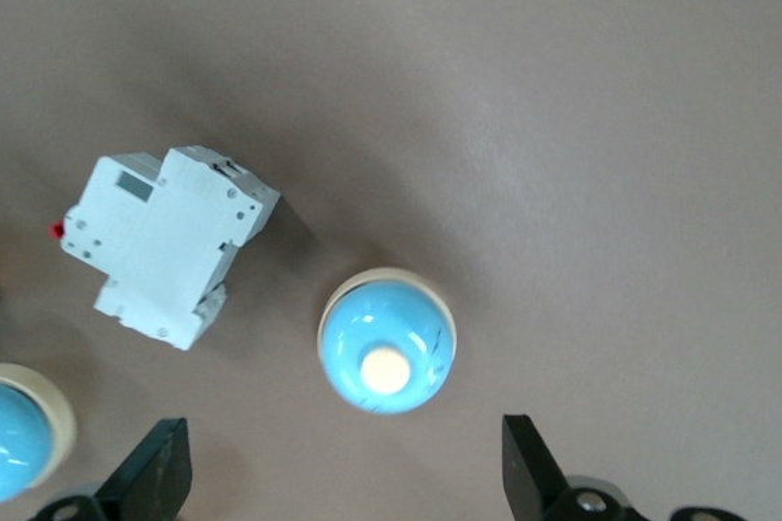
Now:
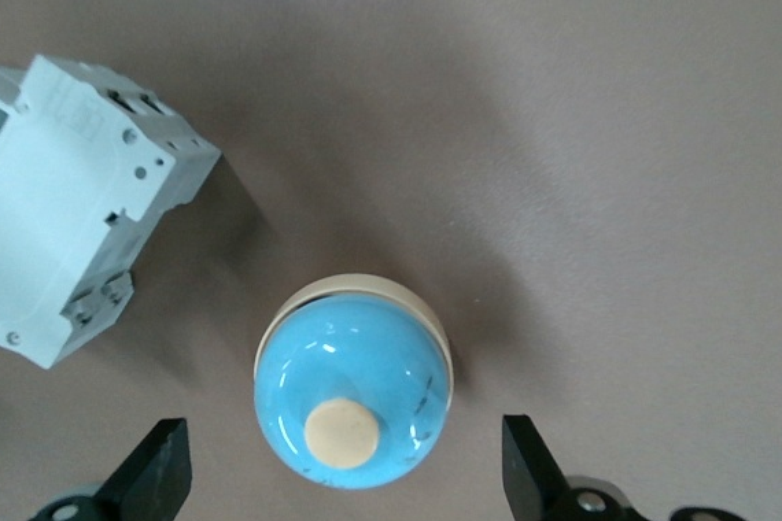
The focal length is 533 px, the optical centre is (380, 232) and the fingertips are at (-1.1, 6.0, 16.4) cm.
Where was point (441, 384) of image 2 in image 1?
[446, 334]
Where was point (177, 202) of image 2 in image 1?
[257, 231]
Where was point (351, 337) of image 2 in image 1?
[384, 310]
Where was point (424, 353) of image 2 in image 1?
[433, 314]
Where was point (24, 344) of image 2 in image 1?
[170, 335]
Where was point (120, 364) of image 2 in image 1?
[222, 345]
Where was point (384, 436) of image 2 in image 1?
[413, 371]
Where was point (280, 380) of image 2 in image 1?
[340, 342]
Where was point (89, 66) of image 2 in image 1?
[193, 147]
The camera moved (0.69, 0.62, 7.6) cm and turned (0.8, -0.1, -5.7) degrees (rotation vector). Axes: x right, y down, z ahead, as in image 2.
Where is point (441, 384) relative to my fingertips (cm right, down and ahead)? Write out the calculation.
Match in image 1: (446, 334)
Lens distortion: small
Without the rotation = (446, 334) rotated by (-0.8, 0.1, 5.7) degrees = (436, 348)
Shift in y = 348 - 384 = -36 px
Pixels from centre = 348 - 232 = 116 px
Depth = (focal length * move down - pixels from centre * move ahead) / shift = (533 * 0.62 - 116 * 7.6) / (-36) = (330.46 - 881.6) / (-36) = -551.14 / (-36) = 15.3 cm
Right of the camera = (x - centre x) * depth / focal length = (441 - 380) * 15.3 / 533 = 1.8 cm
Down from the camera = (y - centre y) * depth / focal length = (384 - 232) * 15.3 / 533 = 4.4 cm
Offset = (right, down, depth) - fingertips = (1.8, 4.4, 15.3) - (-1.1, 6.0, 16.4) = (2.9, -1.6, -1.1) cm
Between the fingers? maybe
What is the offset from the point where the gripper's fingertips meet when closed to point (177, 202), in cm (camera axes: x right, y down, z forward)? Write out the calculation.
Match in image 1: (257, 231)
Lens distortion: small
Without the rotation = (257, 231) rotated by (-0.8, 0.1, 5.7) degrees = (258, 226)
Shift in x = 258 - 177 = 81 px
Pixels from centre = 258 - 380 = -122 px
Depth = (focal length * move right - pixels from centre * move ahead) / shift = (533 * 0.69 - (-122) * 7.6) / 81 = (367.77 - (-927.2)) / 81 = 1294.97 / 81 = 16.0 cm
Right of the camera = (x - centre x) * depth / focal length = (177 - 380) * 16.0 / 533 = -6.1 cm
Down from the camera = (y - centre y) * depth / focal length = (202 - 232) * 16.0 / 533 = -0.9 cm
Offset = (right, down, depth) - fingertips = (-6.1, -0.9, 16.0) - (-1.1, 6.0, 16.4) = (-5.0, -6.9, -0.4) cm
Between the fingers? no
